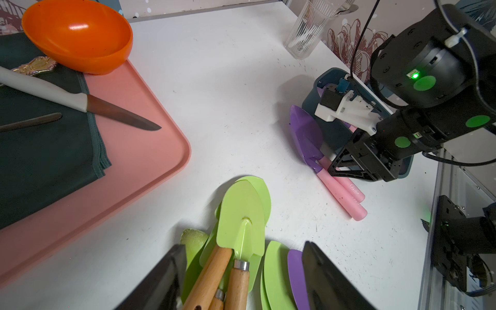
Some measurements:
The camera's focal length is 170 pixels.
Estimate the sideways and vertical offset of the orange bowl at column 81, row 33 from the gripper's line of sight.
left by 9.5 inches, then up by 4.6 inches
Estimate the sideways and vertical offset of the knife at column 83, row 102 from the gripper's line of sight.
left by 8.5 inches, then up by 1.5 inches
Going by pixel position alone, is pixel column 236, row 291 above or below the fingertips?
below
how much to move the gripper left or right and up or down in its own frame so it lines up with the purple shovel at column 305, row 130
right by 4.6 inches, then down by 1.2 inches
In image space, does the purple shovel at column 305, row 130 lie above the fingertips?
yes
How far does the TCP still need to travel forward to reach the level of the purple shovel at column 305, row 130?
about 10.0 inches
